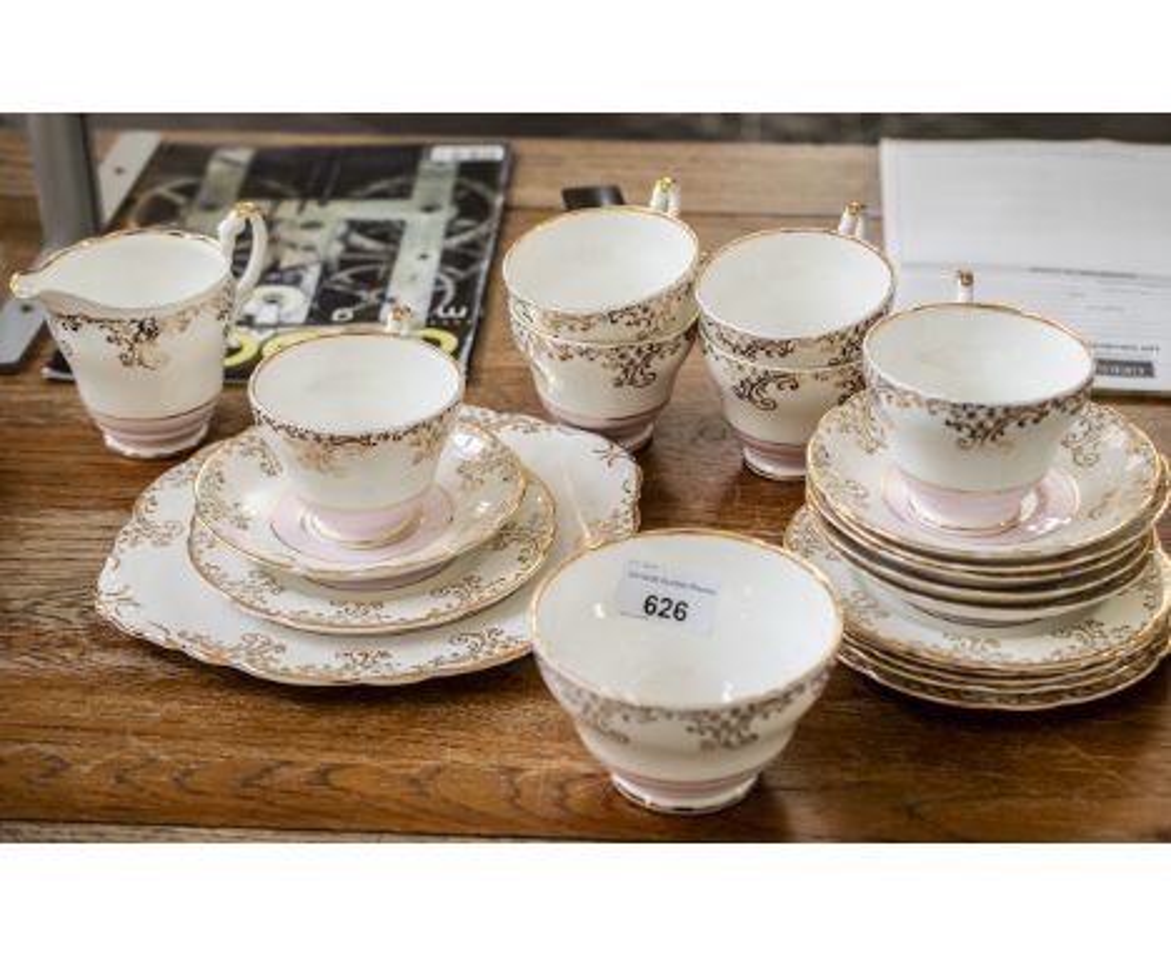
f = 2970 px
1. How far is point x=1032, y=359 from where the picture was taken?
approximately 47.7 inches
2. Which of point x=359, y=266 or the plate stack located at x=349, y=596 is the shorter distance from the camera?
the plate stack located at x=349, y=596
3. Estimate the distance from the camera to point x=511, y=666.
approximately 46.4 inches
